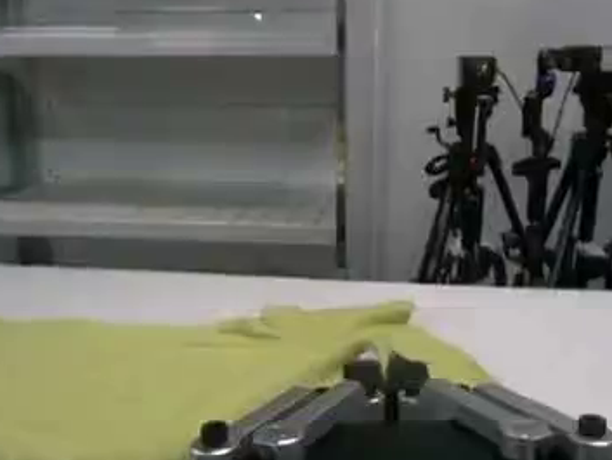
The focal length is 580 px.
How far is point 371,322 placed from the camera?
524 mm

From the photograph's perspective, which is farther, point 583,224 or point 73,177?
point 73,177

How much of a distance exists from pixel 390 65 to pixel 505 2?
34.6 cm

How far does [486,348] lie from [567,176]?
2.757 ft

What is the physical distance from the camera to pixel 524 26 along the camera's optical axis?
150.8 cm

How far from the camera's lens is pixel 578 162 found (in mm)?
1161

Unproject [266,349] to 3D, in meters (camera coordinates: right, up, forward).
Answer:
(-0.032, -0.101, 0.489)

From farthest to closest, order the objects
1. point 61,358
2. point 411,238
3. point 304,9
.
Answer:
1. point 411,238
2. point 304,9
3. point 61,358

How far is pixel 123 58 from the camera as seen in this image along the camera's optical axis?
5.072ft

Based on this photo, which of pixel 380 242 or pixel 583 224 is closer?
pixel 583 224

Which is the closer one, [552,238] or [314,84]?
[552,238]

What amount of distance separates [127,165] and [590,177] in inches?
46.05

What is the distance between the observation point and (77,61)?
1.574 meters

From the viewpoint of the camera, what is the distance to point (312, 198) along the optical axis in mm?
1382

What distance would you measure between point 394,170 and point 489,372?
1194 mm

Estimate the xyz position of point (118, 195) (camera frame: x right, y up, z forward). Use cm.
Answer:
(-44.9, 8.2, 145.6)

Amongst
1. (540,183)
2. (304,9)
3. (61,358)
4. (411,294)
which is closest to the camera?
(61,358)

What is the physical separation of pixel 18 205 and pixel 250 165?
0.549 meters

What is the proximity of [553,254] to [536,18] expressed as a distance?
2.294 feet

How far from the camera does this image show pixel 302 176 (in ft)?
4.993

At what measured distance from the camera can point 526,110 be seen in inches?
44.89

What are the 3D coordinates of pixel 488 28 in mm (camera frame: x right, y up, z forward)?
(493, 543, 1522)

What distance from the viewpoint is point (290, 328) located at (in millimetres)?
520
